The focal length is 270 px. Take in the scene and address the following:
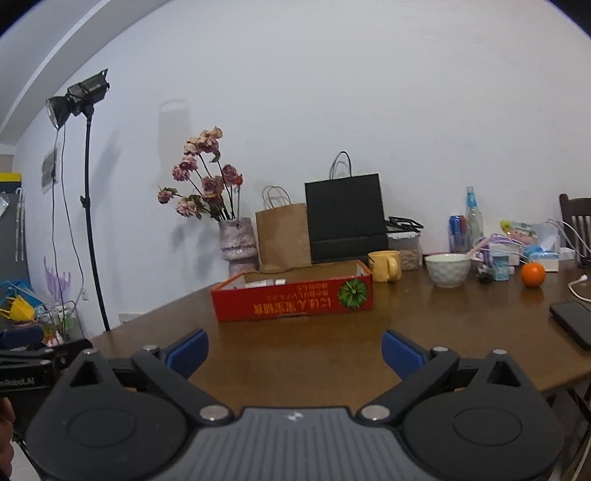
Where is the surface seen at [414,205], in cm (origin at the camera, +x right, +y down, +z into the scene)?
(42.4, -21.9, 90.6)

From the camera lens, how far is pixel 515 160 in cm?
75.6

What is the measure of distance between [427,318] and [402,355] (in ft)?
1.22

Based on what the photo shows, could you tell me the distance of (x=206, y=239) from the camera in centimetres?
113.3

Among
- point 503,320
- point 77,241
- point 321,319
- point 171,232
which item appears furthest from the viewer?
point 77,241

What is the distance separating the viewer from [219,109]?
1.02 metres

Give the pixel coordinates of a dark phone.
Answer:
(573, 322)

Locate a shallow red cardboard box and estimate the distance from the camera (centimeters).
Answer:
[292, 300], 53.2 centimeters

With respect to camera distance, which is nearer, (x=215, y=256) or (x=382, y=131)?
(x=382, y=131)

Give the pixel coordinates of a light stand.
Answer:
(89,207)

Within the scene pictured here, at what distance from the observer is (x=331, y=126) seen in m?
0.93

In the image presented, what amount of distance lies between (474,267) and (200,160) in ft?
3.68

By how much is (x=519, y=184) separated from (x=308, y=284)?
3.108 ft

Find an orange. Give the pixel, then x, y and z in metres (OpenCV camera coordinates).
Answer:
(533, 275), at (0.519, 0.018, 0.436)

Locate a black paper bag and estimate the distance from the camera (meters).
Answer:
(345, 218), 0.868 meters

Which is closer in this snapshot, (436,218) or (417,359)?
(417,359)

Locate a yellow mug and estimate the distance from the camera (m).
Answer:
(384, 265), 0.727 m

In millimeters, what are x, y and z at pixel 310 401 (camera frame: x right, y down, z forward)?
(14, 139, 261)

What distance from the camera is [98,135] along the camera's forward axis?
1228 millimetres

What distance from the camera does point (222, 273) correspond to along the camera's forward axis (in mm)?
1138

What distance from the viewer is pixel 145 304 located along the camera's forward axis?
4.220 ft

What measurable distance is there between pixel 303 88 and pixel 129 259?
1187 millimetres

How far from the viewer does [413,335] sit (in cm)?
37.6
